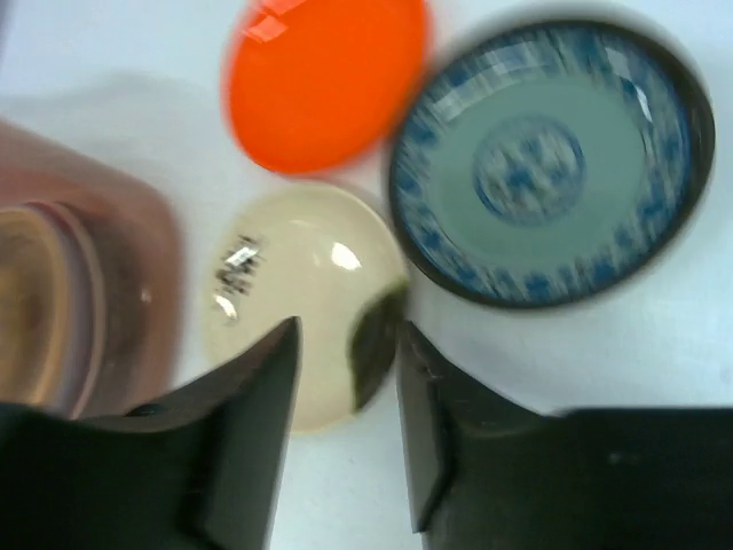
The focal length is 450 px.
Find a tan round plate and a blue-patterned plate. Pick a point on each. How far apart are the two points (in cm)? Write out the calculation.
Tan round plate: pixel (306, 252), depth ≈ 28.4 cm
Blue-patterned plate: pixel (553, 157), depth ≈ 22.3 cm
Offset in the image plane ≈ 13.9 cm
Depth offset = 28.4 - 22.3 = 6.1 cm
Total distance = sqrt(offset in the image plane^2 + depth offset^2) = sqrt(13.9^2 + 6.1^2) = 15.2 cm
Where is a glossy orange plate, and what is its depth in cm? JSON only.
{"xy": [324, 73], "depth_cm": 28.8}
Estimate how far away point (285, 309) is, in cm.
28.8
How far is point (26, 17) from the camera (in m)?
0.491
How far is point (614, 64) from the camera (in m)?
0.211
